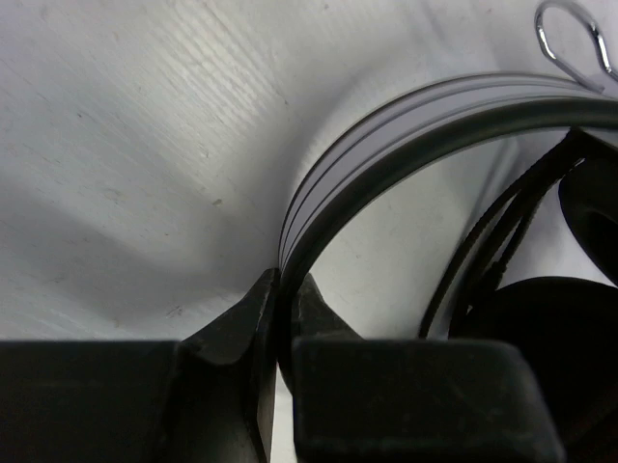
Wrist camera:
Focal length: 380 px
(1) Find the distance between the headband near (386, 126) and the camera. (Unit: centimetres)
Solution: 11.7 centimetres.
(2) Is the point at (267, 401) less than 4.1 centimetres out from the lens?
Solution: No.
(3) Tell me: the point at (222, 24) or the point at (431, 78), which is nearer the camera?
Solution: The point at (222, 24).
(4) Distance between the point at (431, 78) and the headband near (386, 126) please
(Unit: centimetres)
Solution: 4.8 centimetres.
(5) how far away is the point at (132, 220) from the camera in this shot
(Unit: centimetres)
Solution: 12.3 centimetres.
